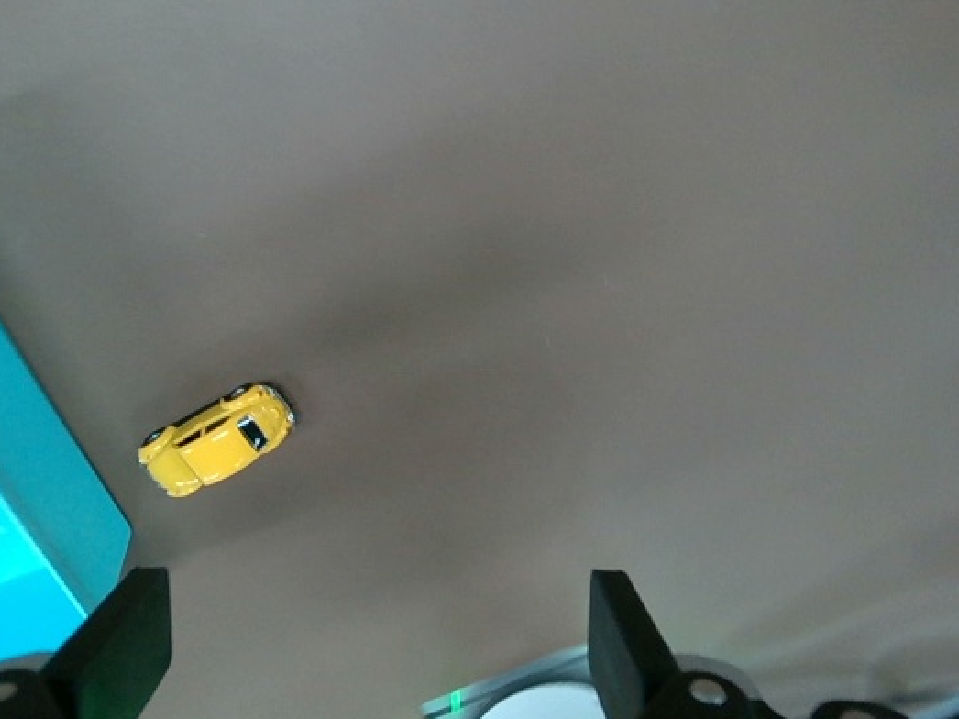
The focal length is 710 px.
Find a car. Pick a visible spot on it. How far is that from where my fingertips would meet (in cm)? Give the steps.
Where the fingertips would meet: at (382, 583), depth ≈ 16.4 cm
Car: at (215, 439), depth ≈ 44.2 cm
Ahead = object depth − fingertip depth = 44.2 − 16.4 = 27.8 cm
Right of the fingertips ≈ -12.2 cm
Down from the fingertips ≈ 1.6 cm
Distance = √(ahead² + right² + down²) = √(27.8² + (-12.2)² + 1.6²) = 30.4 cm
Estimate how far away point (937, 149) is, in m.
0.46
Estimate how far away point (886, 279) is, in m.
0.49
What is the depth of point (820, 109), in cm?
44.1
